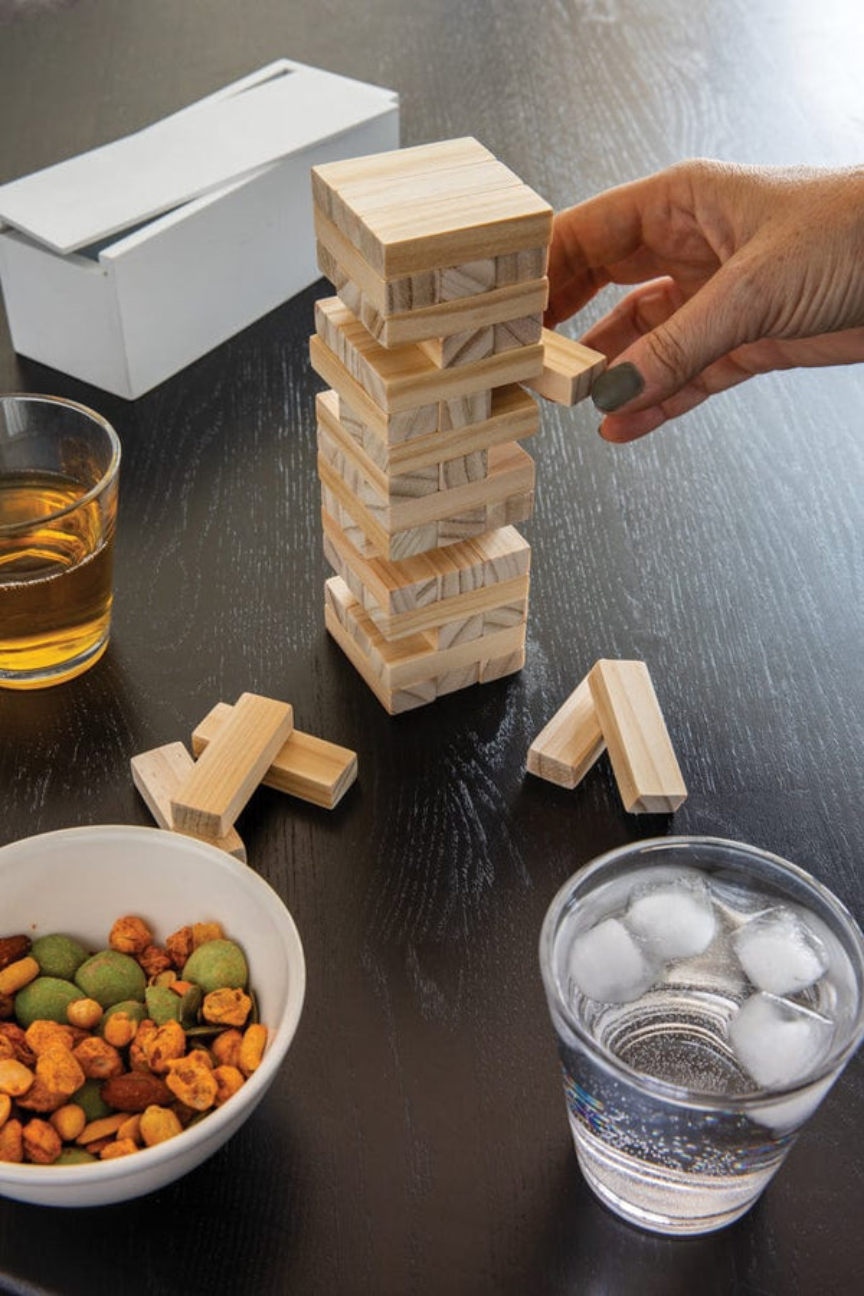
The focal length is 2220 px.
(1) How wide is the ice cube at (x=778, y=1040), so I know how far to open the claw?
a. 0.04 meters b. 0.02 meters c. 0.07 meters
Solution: b
